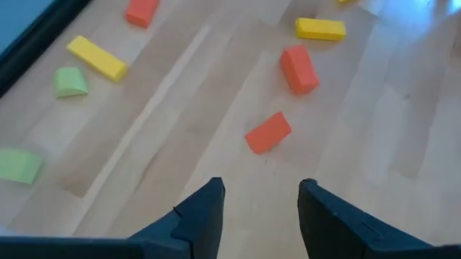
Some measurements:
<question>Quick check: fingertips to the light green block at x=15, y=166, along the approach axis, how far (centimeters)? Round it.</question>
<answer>About 14 cm</answer>
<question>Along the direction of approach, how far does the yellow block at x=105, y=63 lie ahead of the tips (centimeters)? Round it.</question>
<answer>About 24 cm</answer>
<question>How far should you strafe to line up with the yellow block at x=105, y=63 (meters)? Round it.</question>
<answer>0.17 m left</answer>
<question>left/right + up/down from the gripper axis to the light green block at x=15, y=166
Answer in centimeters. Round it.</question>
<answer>24 cm left, 5 cm down</answer>
